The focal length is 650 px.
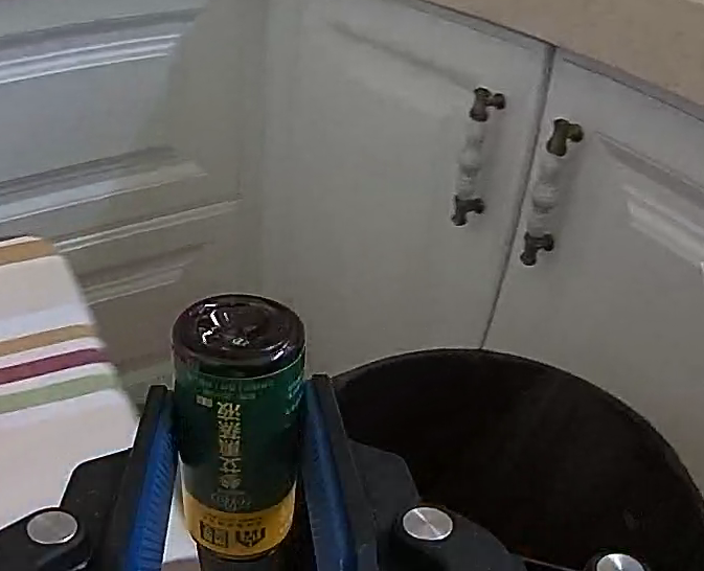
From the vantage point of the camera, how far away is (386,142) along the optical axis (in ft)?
2.013

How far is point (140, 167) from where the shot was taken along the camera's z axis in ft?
2.379

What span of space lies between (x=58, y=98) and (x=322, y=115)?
0.291m

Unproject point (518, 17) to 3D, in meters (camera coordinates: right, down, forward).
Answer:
(0.124, -0.185, 0.417)

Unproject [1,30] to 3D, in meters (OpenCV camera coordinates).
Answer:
(-0.341, -0.254, 0.531)

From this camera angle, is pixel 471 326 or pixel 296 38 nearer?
pixel 471 326

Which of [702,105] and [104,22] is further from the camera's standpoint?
[104,22]

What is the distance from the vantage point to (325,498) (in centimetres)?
8.9

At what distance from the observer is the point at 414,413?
42.8 cm

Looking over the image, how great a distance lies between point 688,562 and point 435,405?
0.203 metres

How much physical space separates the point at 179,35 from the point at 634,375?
0.573 meters

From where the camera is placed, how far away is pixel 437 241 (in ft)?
1.963

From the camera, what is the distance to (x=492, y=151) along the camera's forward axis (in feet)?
1.663

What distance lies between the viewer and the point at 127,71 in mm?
646

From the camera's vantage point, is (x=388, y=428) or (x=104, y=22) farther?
(x=104, y=22)

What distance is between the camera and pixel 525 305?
0.533 m

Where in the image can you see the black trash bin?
(574, 443)

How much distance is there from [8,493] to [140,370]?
70.3cm

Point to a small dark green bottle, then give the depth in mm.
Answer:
(236,443), 105 mm
